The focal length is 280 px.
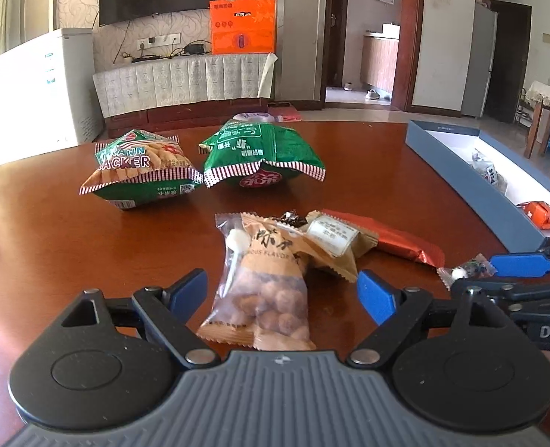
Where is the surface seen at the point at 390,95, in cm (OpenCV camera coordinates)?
(137.2, -151.3, 288.2)

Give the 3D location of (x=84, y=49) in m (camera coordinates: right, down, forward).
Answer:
(-1.362, -1.187, 1.316)

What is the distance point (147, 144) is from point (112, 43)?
2.218 meters

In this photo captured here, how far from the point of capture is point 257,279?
138mm

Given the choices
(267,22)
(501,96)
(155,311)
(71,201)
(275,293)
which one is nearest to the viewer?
(155,311)

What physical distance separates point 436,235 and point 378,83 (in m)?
3.527

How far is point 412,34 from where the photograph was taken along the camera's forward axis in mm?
2020

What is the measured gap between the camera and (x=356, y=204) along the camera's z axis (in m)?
0.275

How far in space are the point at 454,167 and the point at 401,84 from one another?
2762mm

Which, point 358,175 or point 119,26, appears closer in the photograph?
point 358,175

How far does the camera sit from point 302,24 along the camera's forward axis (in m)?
1.798

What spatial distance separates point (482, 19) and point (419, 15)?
1.142 meters

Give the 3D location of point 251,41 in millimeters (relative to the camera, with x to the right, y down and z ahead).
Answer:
(-163, -1157, 1510)

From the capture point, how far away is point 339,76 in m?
3.347

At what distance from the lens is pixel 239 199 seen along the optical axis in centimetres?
28.0

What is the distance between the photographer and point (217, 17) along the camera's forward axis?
4.475 feet

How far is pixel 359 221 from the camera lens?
22.8 centimetres

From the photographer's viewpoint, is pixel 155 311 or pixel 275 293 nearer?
pixel 155 311

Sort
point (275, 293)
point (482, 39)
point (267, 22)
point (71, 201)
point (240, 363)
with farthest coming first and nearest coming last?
point (482, 39) → point (267, 22) → point (71, 201) → point (275, 293) → point (240, 363)

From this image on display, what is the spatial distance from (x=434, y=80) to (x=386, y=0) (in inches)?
63.37

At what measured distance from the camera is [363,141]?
42.0 centimetres

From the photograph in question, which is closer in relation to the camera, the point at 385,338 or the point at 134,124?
the point at 385,338

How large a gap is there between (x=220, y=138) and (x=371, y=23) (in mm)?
4018
